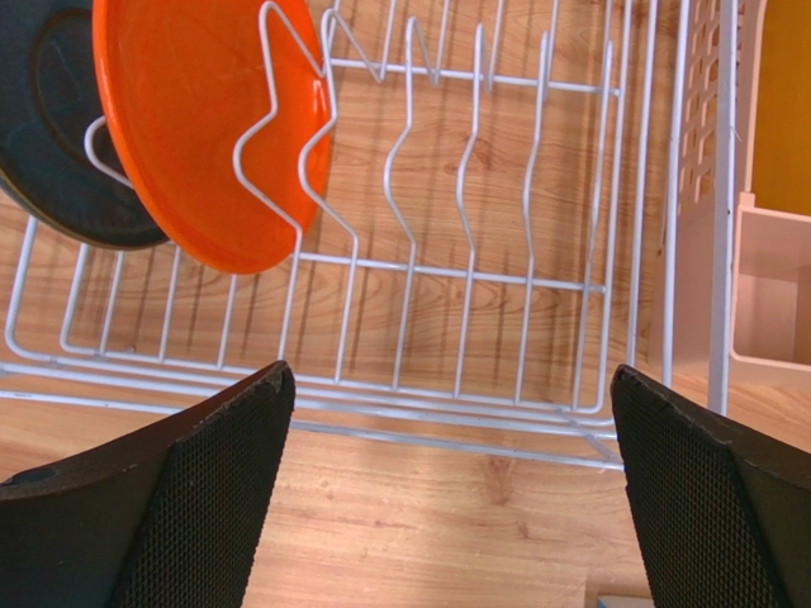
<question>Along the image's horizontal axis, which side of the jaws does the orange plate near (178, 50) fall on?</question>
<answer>left</answer>
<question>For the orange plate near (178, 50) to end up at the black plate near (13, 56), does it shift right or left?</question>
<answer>left</answer>
